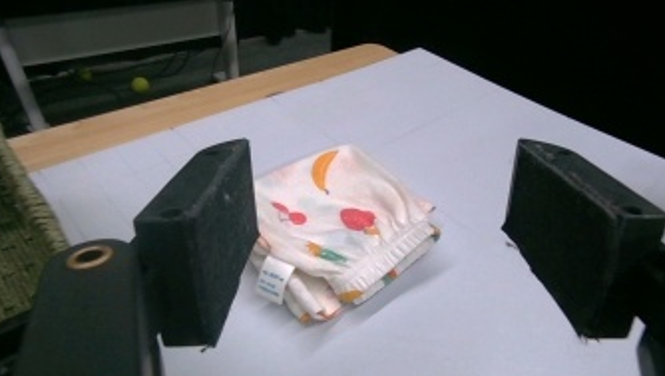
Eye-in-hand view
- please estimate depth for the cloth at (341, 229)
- 321 millimeters
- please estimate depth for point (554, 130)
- 499 millimeters
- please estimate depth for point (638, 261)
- 72 millimeters
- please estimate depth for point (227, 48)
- 1784 millimeters
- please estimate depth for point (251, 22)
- 2032 millimeters
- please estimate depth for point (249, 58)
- 2100 millimeters
